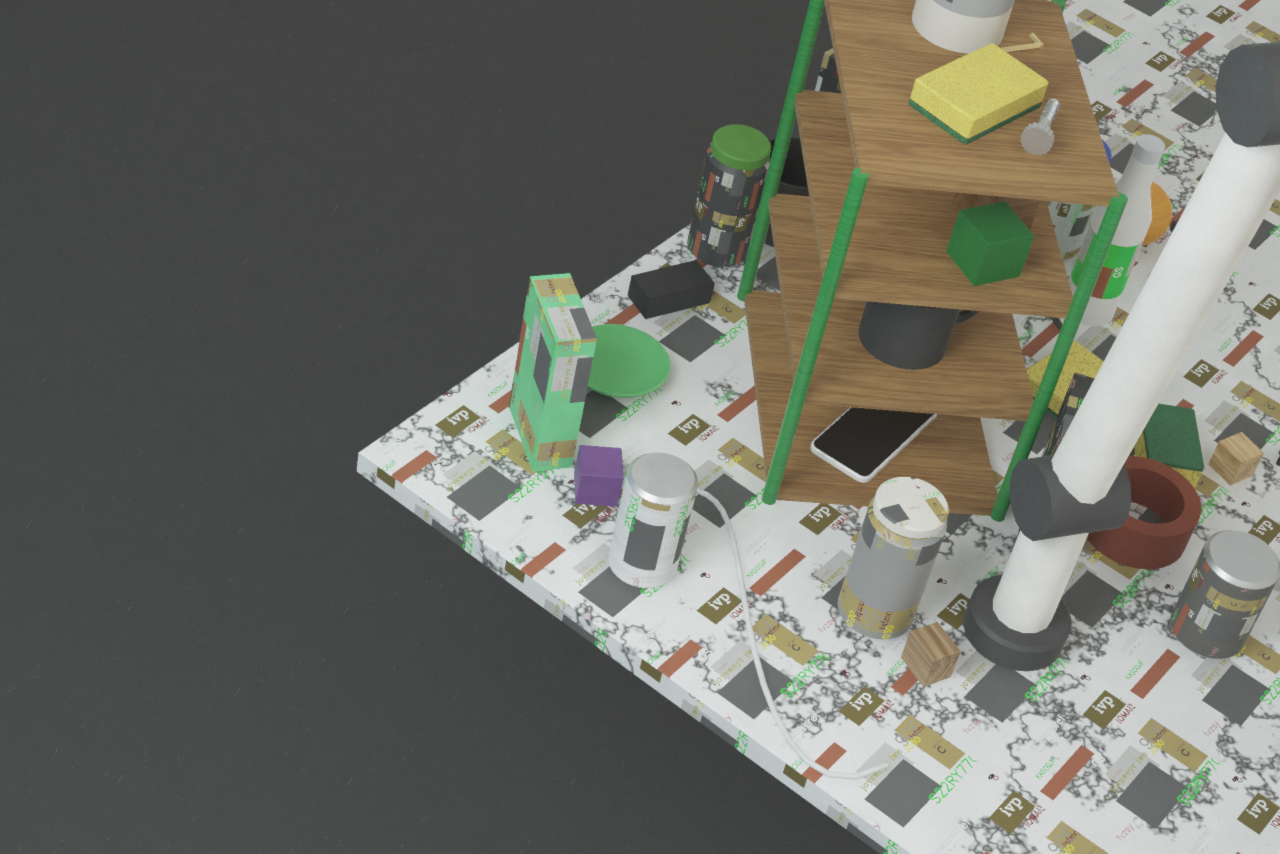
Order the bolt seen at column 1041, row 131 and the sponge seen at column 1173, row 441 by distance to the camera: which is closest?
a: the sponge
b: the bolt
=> b
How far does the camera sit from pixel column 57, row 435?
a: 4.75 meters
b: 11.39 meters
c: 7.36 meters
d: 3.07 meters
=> d
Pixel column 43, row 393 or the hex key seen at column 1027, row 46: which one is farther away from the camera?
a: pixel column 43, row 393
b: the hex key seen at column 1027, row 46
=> a
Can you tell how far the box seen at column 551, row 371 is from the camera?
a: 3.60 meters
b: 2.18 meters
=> b
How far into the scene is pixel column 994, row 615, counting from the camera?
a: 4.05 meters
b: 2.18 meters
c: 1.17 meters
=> b
